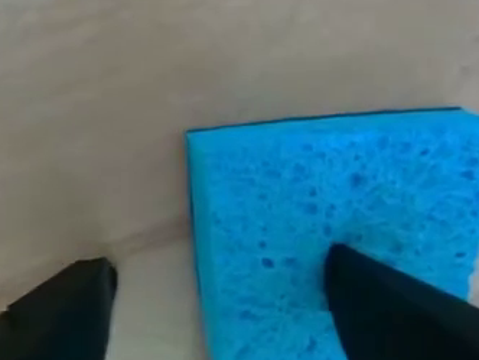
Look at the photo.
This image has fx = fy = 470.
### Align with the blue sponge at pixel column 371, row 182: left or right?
right

